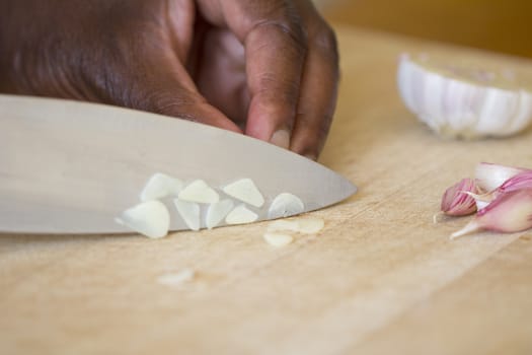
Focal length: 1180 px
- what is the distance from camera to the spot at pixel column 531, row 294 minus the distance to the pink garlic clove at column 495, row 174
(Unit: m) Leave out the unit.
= -0.060
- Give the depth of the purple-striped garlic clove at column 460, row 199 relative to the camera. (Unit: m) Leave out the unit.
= 0.415
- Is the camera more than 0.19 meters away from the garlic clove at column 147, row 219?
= Yes
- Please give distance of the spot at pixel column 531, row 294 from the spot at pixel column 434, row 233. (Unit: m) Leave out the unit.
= 0.048
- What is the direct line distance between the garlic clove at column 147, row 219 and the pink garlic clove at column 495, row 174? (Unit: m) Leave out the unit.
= 0.129
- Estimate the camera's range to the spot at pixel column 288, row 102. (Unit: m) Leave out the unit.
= 0.431
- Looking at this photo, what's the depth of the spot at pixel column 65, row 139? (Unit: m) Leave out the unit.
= 0.379
